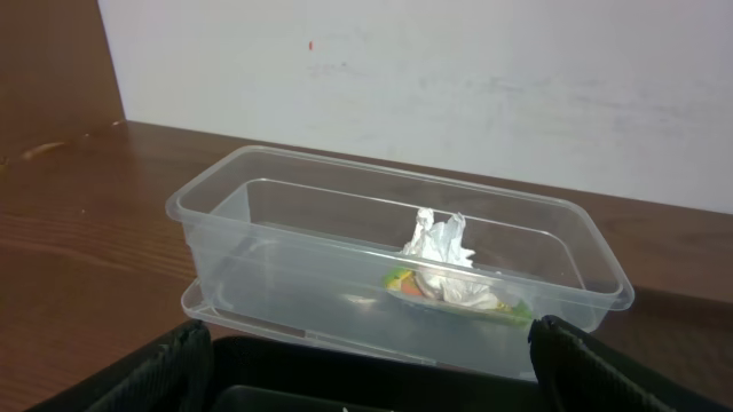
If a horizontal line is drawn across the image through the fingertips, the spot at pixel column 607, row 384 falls below it.
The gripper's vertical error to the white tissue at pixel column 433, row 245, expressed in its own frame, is 10.4 cm down.
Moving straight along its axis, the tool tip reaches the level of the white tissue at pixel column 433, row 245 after 21.1 cm.
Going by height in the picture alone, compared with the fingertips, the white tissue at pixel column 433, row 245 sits higher.
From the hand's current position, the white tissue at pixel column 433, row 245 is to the right.
